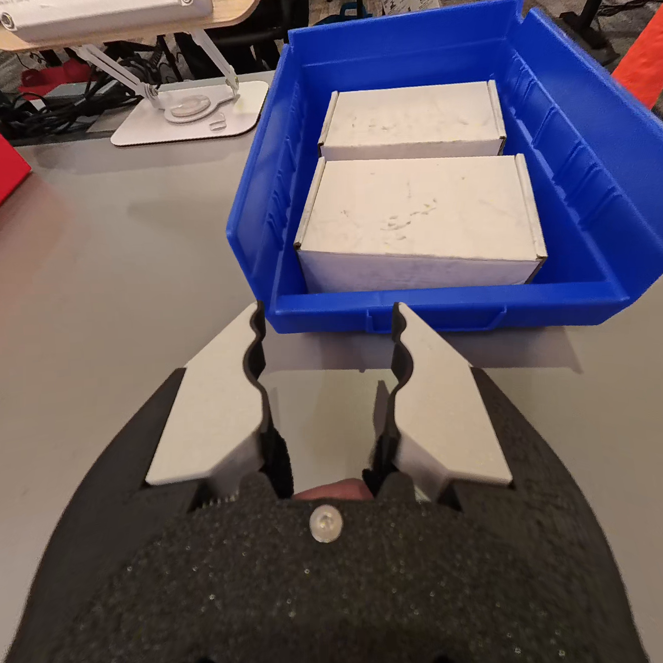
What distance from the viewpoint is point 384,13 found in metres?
1.665

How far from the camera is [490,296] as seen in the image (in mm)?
156

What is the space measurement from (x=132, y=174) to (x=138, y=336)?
269 millimetres

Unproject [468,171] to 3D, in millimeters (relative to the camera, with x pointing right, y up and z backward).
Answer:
(101, 118, -206)

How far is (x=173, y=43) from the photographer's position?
232.2cm

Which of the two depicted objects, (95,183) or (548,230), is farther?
(95,183)

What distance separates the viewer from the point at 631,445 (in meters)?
0.159

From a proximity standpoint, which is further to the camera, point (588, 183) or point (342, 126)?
point (342, 126)

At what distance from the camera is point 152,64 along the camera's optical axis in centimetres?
219.5

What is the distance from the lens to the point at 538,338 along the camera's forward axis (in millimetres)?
197

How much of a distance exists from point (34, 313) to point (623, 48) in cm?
294.9

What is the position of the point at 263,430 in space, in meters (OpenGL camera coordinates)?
(-0.017, -0.025, -0.071)

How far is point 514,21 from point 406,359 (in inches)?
13.85

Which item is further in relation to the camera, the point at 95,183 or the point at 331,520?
the point at 95,183

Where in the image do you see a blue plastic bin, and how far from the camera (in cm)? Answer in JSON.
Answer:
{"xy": [448, 312], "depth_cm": 16.1}

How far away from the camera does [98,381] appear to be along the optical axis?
0.219 m

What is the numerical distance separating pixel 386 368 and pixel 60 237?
0.391m

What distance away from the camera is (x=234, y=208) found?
0.468ft

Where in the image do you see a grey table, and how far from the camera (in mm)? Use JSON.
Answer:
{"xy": [125, 269], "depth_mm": 279}
